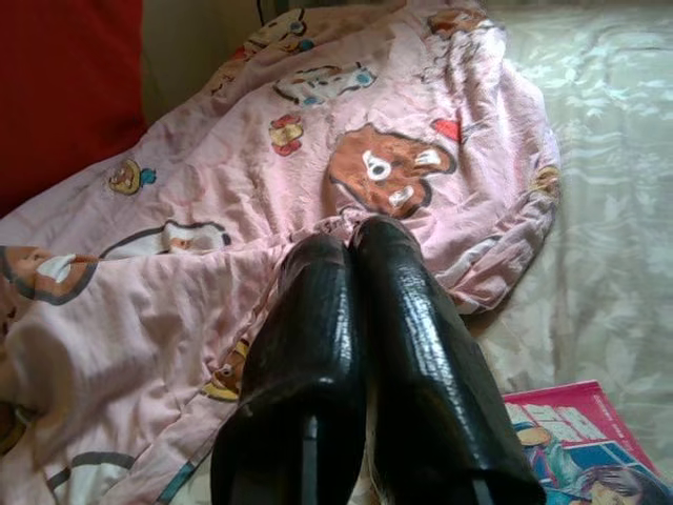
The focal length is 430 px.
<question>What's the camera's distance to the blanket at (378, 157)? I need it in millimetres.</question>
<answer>The blanket at (378, 157) sits about 634 millimetres away.</answer>
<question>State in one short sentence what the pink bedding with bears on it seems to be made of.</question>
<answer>It seems to be made of soft fabric.</answer>
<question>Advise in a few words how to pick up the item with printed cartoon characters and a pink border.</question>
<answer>Grip gently, avoid creasing pages</answer>
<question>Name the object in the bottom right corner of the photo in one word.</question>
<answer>Magazine</answer>
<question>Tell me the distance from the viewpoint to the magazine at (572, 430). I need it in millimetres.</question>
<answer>I'd estimate 338 millimetres.</answer>
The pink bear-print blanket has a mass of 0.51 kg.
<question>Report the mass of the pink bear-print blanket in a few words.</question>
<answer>0.51 kg</answer>
